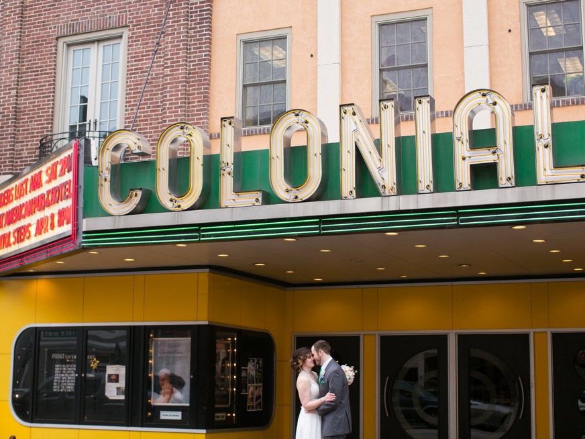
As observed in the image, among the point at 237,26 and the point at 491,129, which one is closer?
the point at 491,129

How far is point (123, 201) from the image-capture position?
11.2 meters

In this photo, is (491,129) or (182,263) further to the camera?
(182,263)

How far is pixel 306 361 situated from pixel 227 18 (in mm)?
8053

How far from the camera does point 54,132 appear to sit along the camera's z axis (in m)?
16.2

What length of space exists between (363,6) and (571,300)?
6564mm

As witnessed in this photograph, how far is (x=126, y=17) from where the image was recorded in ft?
51.8

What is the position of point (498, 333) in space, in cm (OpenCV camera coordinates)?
(385, 212, 1442)

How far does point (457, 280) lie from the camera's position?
14833 mm

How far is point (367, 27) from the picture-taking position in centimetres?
1412

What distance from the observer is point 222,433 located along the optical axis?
1336cm

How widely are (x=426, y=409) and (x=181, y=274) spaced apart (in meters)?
5.31

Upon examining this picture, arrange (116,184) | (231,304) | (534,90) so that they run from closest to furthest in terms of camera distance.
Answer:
1. (534,90)
2. (116,184)
3. (231,304)

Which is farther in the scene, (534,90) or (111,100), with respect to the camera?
(111,100)

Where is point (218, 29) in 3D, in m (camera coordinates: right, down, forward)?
(-1.45, -3.70, 15.17)

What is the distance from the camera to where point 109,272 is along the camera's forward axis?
46.7ft

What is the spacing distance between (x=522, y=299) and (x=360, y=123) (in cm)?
635

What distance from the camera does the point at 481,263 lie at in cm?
1284

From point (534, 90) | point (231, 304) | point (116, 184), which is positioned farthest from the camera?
point (231, 304)

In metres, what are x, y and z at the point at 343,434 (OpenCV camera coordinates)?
(0.63, 2.65, 9.55)

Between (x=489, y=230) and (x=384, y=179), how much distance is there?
1.54 meters

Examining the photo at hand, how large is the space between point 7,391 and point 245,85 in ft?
24.1

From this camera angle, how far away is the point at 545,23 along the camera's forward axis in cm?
1313
